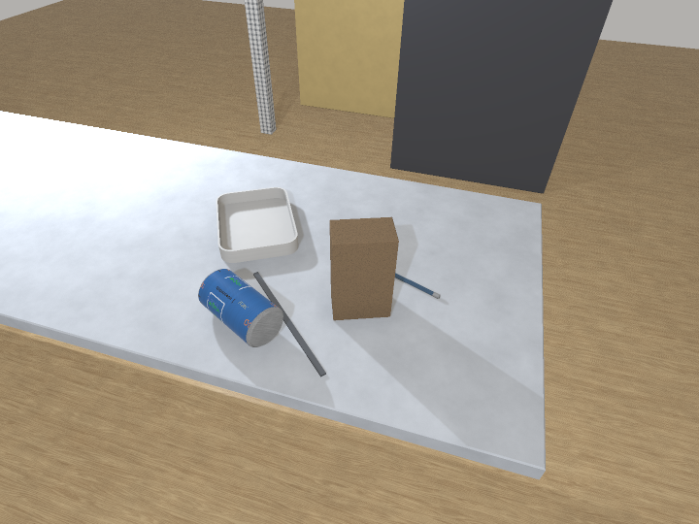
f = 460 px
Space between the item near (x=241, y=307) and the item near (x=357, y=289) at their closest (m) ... 0.07
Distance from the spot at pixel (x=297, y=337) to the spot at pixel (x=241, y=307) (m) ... 0.10
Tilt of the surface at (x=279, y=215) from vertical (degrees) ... 90
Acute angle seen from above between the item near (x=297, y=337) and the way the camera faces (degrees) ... 32
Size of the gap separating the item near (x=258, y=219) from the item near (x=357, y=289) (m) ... 0.12
